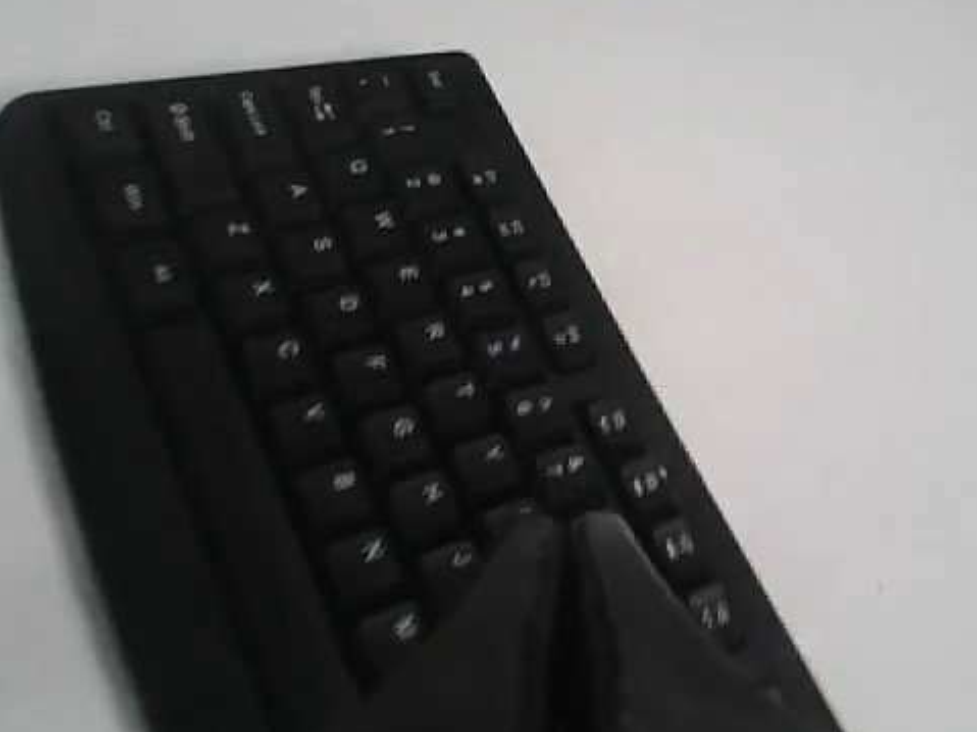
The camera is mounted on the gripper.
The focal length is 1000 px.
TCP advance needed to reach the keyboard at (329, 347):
5.4 inches
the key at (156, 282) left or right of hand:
left
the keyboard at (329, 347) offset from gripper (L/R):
left 2.2 inches
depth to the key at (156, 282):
9.6 inches
